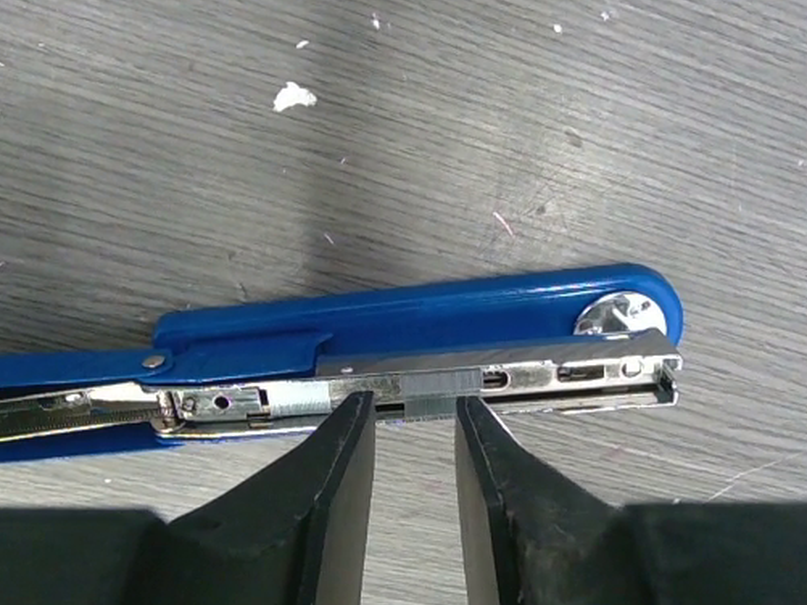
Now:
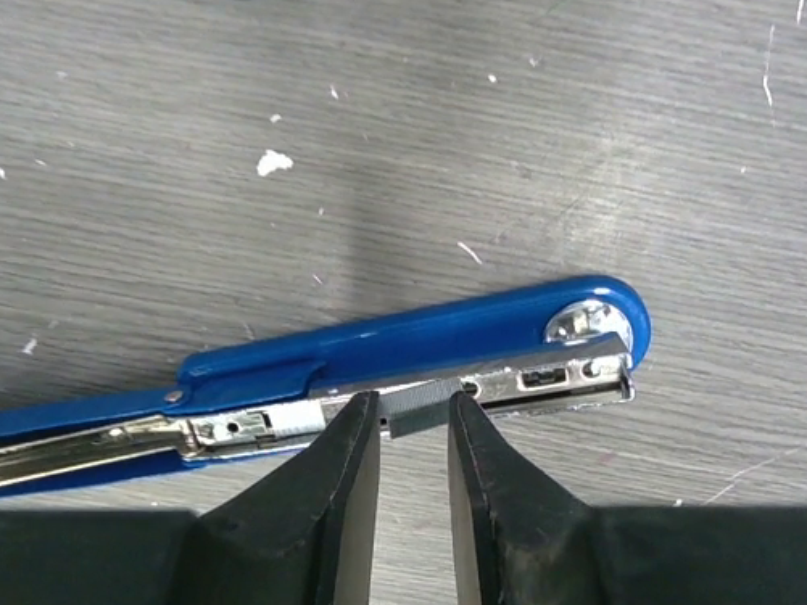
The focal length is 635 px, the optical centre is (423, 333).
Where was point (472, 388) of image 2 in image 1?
[501, 378]
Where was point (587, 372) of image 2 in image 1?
[626, 371]
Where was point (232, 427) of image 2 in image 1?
[221, 402]
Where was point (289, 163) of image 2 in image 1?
[312, 100]
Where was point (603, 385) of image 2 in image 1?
[639, 385]
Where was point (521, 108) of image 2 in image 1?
[583, 67]
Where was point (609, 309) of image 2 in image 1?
[648, 303]
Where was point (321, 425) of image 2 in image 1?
[326, 407]
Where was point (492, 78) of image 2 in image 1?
[557, 28]
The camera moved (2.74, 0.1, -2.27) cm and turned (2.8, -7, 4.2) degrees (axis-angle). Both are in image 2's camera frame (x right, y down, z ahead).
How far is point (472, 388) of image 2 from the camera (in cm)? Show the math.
In image 1: (501, 378)
Lens distortion: small
Corrected for the turn = (501, 378) rotated by (-2.8, 7, -4.2) degrees = (586, 402)
Shift in x = 586 − 472 = 114 px
Pixels from centre = 586 − 423 = 163 px
Depth = (focal length × move right − pixels from centre × move ahead) / shift = (635 × 2.74 − 163 × (-2.27)) / 114 = (1739.9 − (-370.01)) / 114 = 2109.91 / 114 = 18.5 cm
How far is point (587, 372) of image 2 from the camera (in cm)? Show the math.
In image 1: (626, 371)
Lens distortion: small
Corrected for the turn = (626, 371) rotated by (-2.8, 7, -4.2) degrees = (720, 386)
Shift in x = 720 − 587 = 133 px
Pixels from centre = 720 − 423 = 297 px
Depth = (focal length × move right − pixels from centre × move ahead) / shift = (635 × 2.74 − 297 × (-2.27)) / 133 = (1739.9 − (-674.19)) / 133 = 2414.09 / 133 = 18.2 cm
